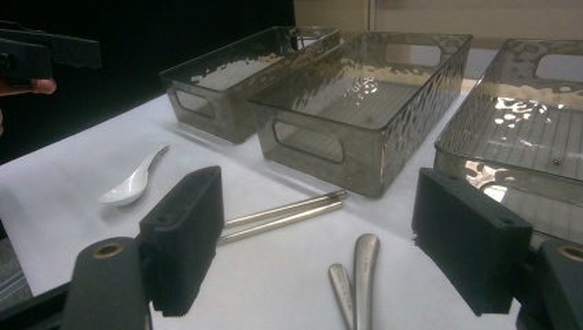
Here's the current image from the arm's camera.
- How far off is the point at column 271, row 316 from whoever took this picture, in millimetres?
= 205
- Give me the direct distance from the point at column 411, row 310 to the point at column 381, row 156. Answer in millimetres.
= 116
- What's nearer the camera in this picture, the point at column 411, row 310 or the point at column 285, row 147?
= point at column 411, row 310
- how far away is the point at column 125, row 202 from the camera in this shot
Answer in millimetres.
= 318
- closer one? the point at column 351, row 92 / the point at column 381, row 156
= point at column 381, row 156
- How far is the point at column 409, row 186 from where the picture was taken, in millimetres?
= 286
